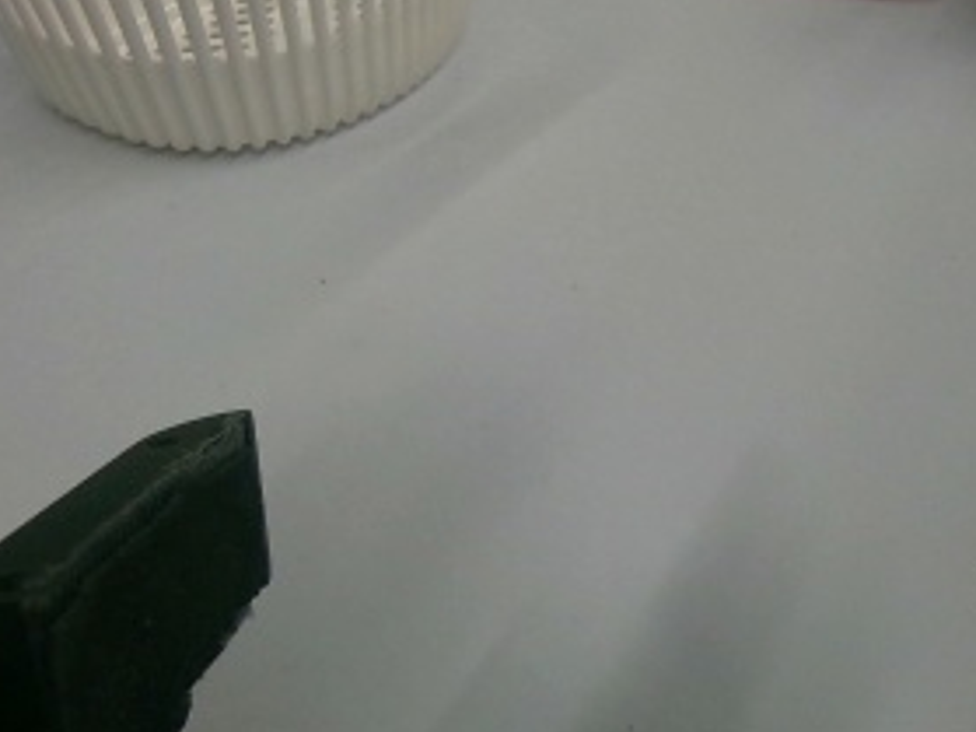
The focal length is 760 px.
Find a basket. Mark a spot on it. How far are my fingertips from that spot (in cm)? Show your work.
Where the fingertips would meet: pixel (628, 439), depth ≈ 11.4 cm
Basket: pixel (183, 57), depth ≈ 19.5 cm
Forward = object depth − fingertip depth = 19.5 − 11.4 = 8.1 cm
Right of the fingertips ≈ -10.8 cm
Down from the fingertips ≈ -9.3 cm
Distance = √(forward² + right² + down²) = √(8.1² + (-10.8)² + (-9.3)²) = 16.4 cm
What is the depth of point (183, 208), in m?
0.212
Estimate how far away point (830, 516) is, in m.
0.171
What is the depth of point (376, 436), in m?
0.173
